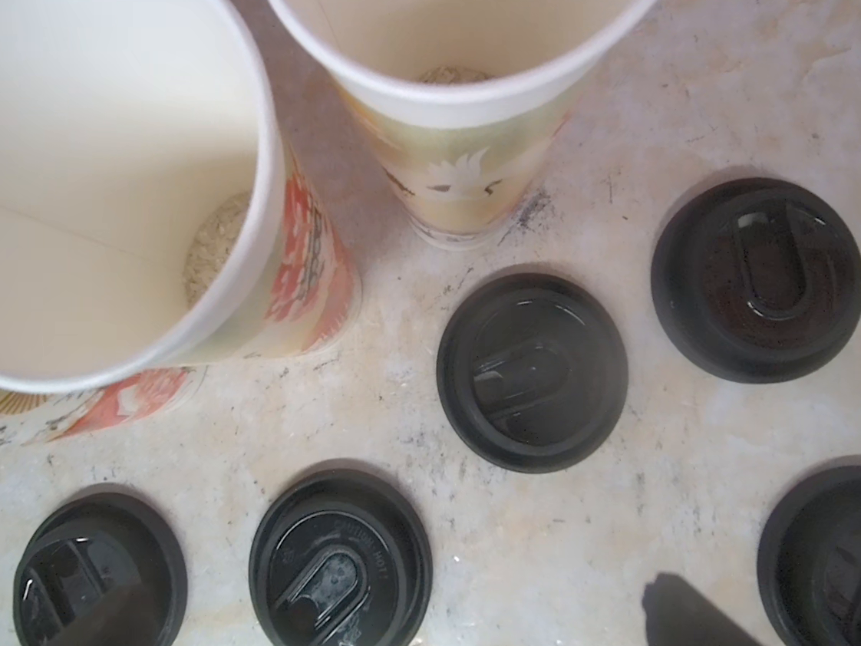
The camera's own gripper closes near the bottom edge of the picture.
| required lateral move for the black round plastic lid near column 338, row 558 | left |
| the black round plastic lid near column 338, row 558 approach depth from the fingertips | 11.0 centimetres |
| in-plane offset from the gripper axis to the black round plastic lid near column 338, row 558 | 2.7 centimetres left and 10.9 centimetres down |
